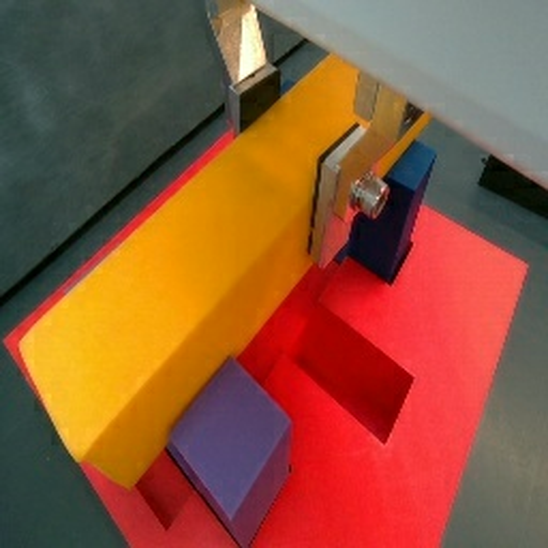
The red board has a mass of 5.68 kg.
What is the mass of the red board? The red board has a mass of 5.68 kg.
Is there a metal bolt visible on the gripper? Yes, there is.
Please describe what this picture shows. A gripper holds a long yellow block above a red board with recesses, in which a purple block and a dark blue block are standing.
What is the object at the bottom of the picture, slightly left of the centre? It is a purple block with a slanted top.
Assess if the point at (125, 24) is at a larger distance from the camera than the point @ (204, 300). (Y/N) Y
